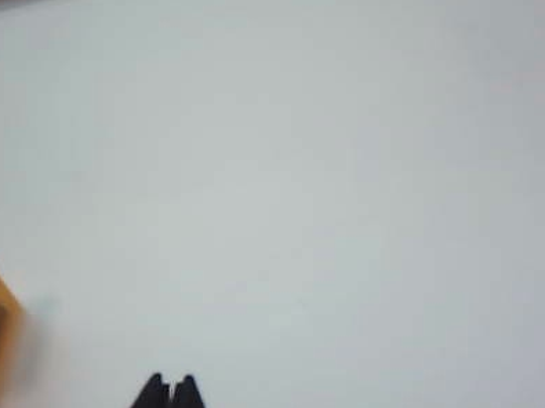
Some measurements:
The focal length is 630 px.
Q: Depth estimate for the spot at pixel (286, 372), please.
A: 24.4 centimetres.
Q: Depth ordering question: the spot at pixel (341, 153) in front of the spot at pixel (473, 317) relative to the camera? (Y/N)
A: N.
Q: checking depth order, the spot at pixel (460, 50) or the spot at pixel (155, 83) nearer the camera?
A: The spot at pixel (460, 50).
Q: Camera-to-spot at pixel (298, 90) range?
A: 38.8 centimetres.
Q: What is the distance between the camera and the spot at pixel (21, 308)?
A: 30.4 centimetres.
